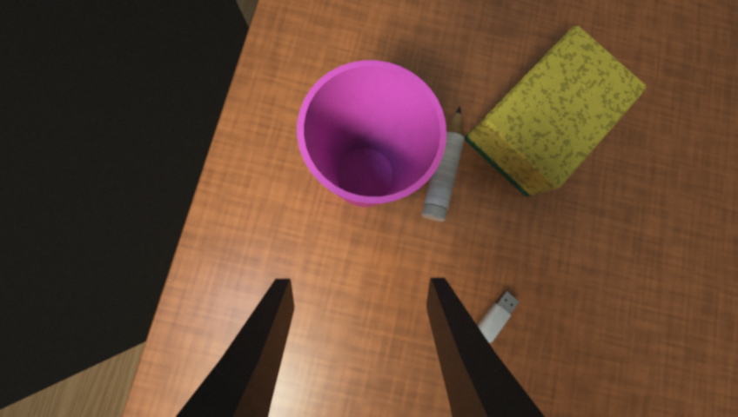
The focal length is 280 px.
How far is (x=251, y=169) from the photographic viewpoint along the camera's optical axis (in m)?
0.220

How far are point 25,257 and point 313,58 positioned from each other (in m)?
0.433

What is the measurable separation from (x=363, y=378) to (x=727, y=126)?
375 millimetres

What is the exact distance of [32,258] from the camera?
0.356m

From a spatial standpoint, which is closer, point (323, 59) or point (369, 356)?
point (369, 356)

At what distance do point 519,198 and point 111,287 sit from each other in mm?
637

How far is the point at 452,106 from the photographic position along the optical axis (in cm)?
23.6

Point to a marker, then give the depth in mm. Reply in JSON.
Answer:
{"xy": [445, 173], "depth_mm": 209}

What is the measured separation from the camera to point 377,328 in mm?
210

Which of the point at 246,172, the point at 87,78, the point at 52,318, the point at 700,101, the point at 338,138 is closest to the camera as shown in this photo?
the point at 338,138

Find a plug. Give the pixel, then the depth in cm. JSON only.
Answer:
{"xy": [497, 315], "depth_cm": 20.8}

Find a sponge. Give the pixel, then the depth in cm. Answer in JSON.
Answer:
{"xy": [555, 114], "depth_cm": 19.9}

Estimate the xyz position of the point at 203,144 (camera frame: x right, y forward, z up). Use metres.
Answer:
(-0.378, 0.650, 0.146)

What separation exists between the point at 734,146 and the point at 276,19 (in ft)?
1.339

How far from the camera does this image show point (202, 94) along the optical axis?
604mm

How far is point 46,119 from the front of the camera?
335 millimetres

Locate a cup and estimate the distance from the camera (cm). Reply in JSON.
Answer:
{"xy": [372, 132], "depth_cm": 19.9}

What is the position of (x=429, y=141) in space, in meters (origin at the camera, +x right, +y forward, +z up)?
(0.032, 0.148, 0.035)

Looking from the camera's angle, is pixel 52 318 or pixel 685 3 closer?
pixel 685 3

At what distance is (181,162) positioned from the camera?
23.26 inches

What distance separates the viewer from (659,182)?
0.238 meters
